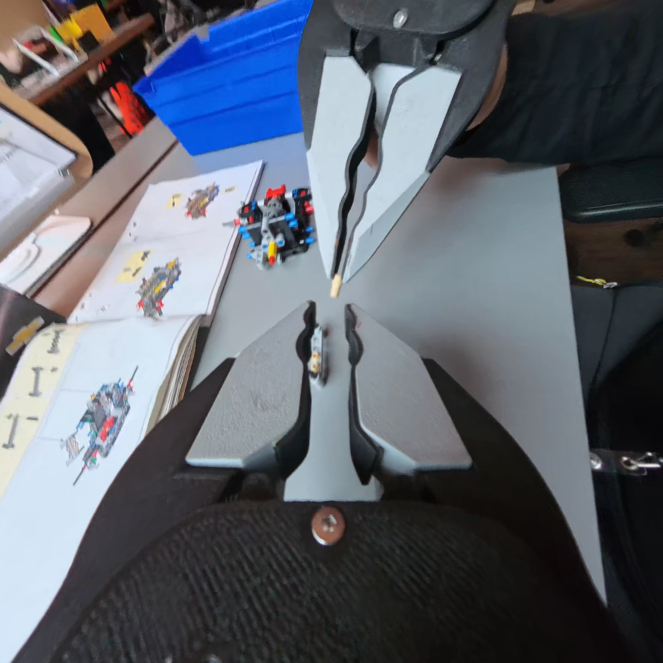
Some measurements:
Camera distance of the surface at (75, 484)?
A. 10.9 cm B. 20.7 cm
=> B
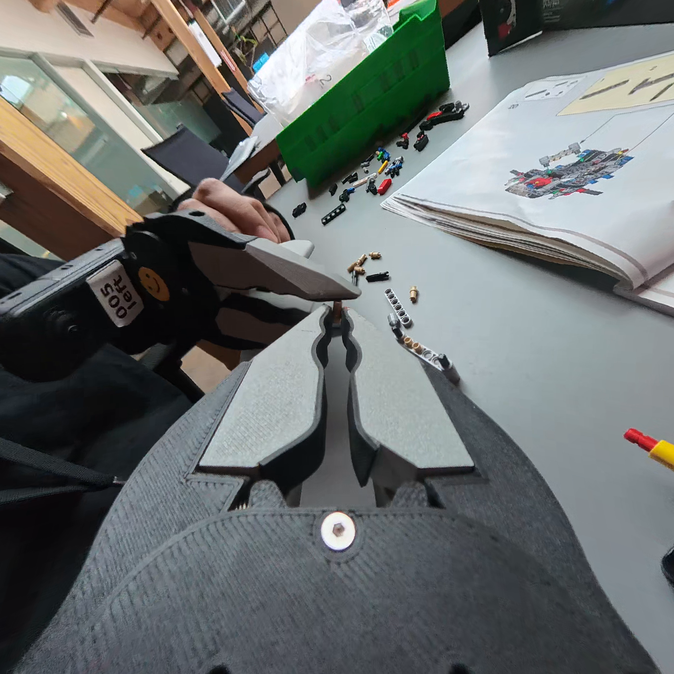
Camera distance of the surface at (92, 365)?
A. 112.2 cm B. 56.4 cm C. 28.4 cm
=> C
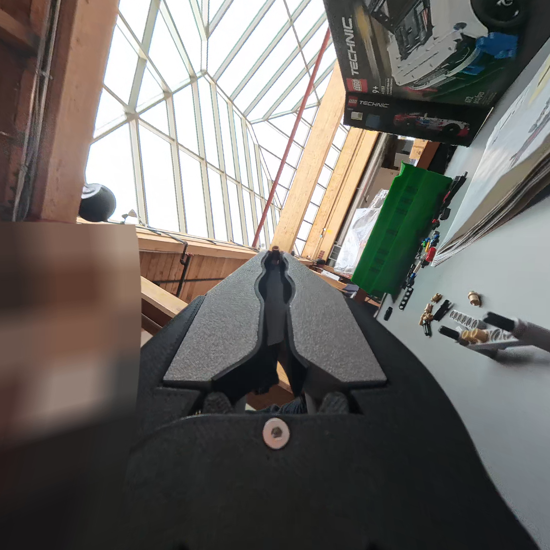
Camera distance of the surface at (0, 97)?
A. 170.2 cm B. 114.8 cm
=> A
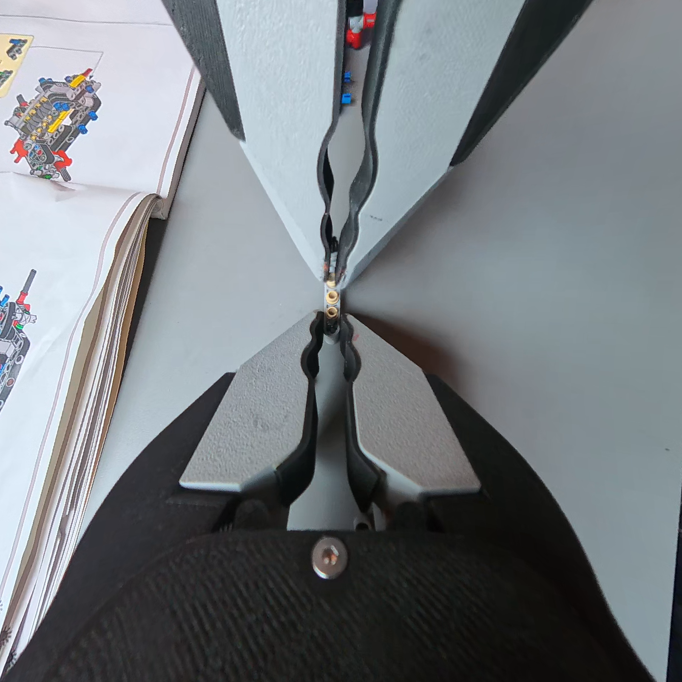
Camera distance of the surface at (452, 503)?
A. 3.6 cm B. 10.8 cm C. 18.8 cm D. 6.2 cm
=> D
